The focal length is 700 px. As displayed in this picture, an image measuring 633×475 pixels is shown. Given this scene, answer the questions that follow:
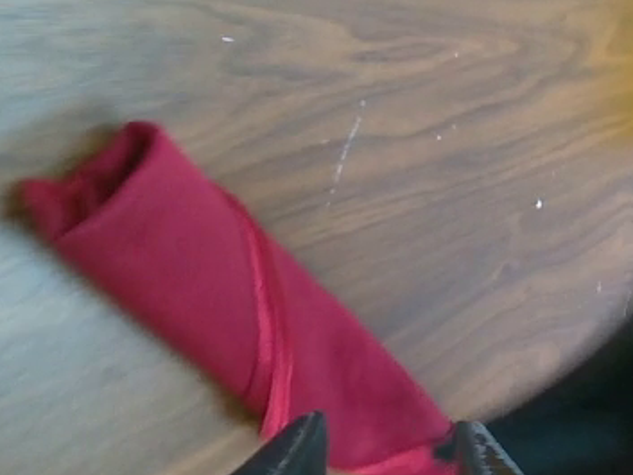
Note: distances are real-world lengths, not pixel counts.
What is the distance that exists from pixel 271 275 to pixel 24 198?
78mm

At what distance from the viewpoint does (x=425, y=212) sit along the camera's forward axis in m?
0.330

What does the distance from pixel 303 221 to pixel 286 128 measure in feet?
0.121

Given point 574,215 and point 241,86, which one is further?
point 574,215

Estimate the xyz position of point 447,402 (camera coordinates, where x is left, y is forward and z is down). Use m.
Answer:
(-0.072, 0.375, 0.091)

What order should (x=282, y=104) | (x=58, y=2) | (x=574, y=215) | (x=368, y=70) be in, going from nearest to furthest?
(x=58, y=2) → (x=282, y=104) → (x=368, y=70) → (x=574, y=215)

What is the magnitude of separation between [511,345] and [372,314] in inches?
5.29

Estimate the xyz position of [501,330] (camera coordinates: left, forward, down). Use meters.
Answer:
(-0.108, 0.398, 0.054)

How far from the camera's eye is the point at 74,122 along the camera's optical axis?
0.216 metres

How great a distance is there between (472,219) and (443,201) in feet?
0.094

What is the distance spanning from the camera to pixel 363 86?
0.944 feet

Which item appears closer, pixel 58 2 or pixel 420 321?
pixel 58 2

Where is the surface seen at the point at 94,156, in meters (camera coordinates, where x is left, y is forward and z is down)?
(0.064, 0.220, -0.023)

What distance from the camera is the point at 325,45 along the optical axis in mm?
271

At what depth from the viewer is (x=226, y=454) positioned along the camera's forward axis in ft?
0.905

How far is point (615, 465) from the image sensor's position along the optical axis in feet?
0.637

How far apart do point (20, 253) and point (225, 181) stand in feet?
0.229

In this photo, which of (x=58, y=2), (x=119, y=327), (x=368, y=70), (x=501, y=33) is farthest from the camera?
(x=501, y=33)

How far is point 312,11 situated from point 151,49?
0.216 ft

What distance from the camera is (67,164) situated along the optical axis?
0.710 ft

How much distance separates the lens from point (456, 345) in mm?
369

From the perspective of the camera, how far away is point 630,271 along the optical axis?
51.1cm
